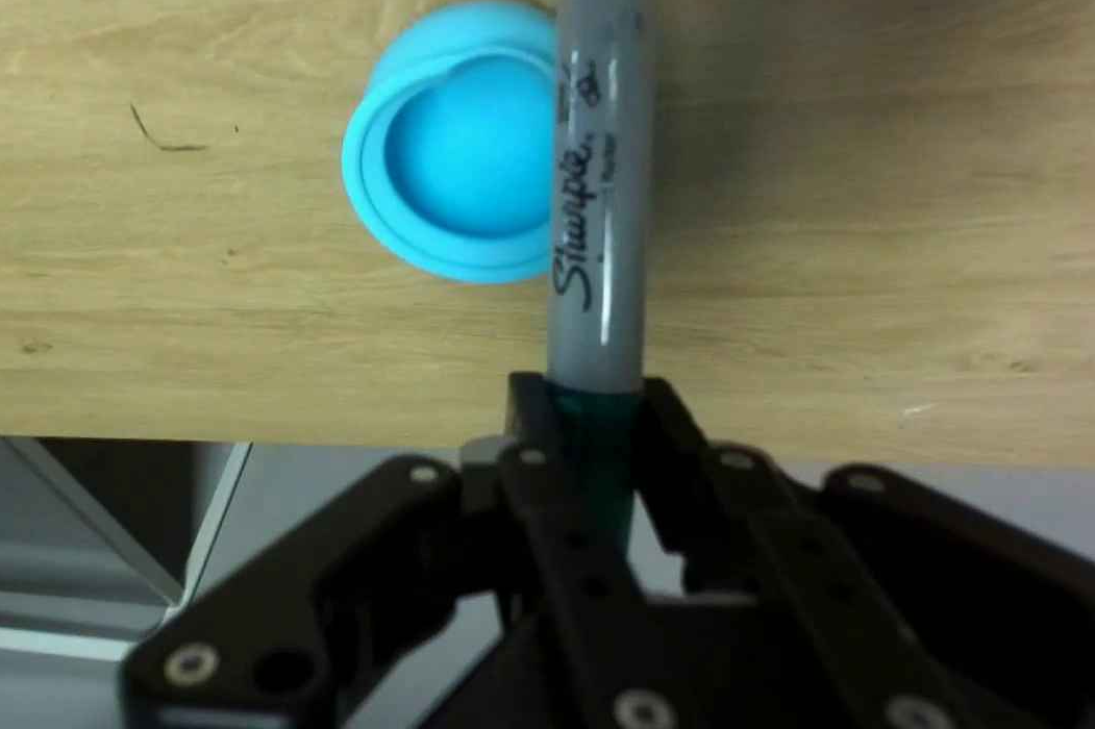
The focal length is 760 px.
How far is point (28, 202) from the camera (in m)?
0.435
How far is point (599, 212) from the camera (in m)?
0.151
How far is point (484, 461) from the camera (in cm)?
13.4
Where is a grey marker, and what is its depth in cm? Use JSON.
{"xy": [599, 208], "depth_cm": 15.1}
